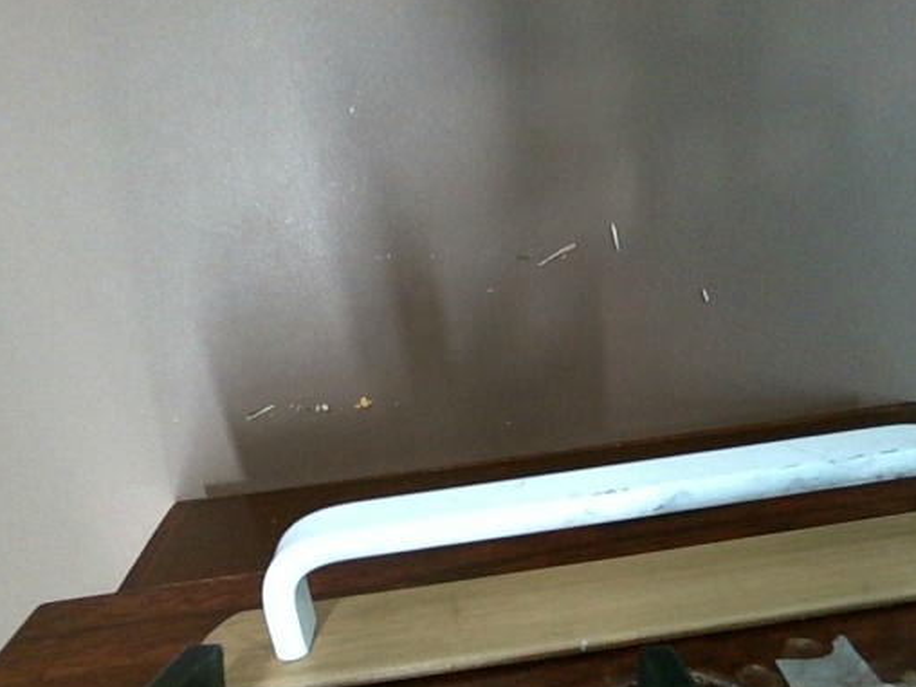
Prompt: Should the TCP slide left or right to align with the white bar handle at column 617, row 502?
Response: right

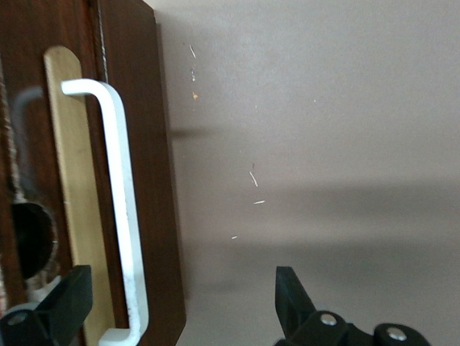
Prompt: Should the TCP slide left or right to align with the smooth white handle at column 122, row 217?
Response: left

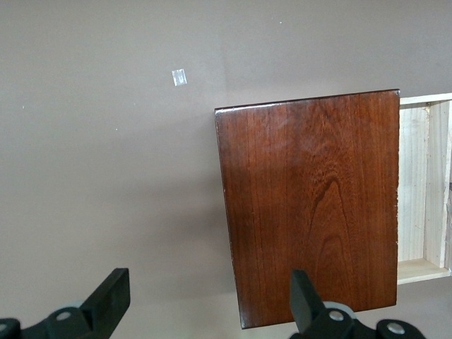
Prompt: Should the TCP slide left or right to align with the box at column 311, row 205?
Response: right

